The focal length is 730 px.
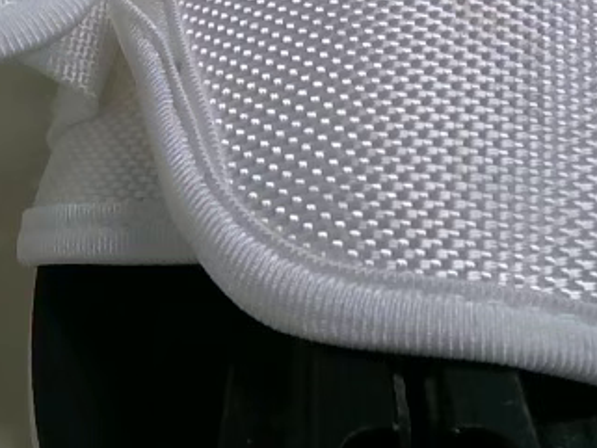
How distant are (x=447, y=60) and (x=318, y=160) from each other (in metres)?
0.018

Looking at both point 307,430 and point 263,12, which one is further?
point 263,12

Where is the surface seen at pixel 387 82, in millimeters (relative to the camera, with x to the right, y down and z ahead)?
(9, -14, 74)

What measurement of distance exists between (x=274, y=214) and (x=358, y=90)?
16 mm

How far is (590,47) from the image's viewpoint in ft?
0.252

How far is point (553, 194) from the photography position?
0.231 ft

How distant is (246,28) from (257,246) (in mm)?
26

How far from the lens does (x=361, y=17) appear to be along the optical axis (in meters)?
0.077

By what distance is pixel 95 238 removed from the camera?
9.1 centimetres

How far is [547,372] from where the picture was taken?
0.211 feet

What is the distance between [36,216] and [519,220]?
0.062 metres

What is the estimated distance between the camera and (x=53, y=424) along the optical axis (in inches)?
3.75

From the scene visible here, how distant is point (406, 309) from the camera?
0.063 meters

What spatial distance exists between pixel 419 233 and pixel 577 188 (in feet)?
0.058

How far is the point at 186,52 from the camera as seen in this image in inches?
3.11

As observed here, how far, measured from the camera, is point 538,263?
67mm

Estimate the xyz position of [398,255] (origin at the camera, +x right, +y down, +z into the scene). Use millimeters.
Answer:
(9, 3, 65)

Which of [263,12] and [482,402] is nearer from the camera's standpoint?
[482,402]

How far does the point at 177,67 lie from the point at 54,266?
0.035 metres

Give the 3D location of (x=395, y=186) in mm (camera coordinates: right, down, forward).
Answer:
(9, -3, 68)
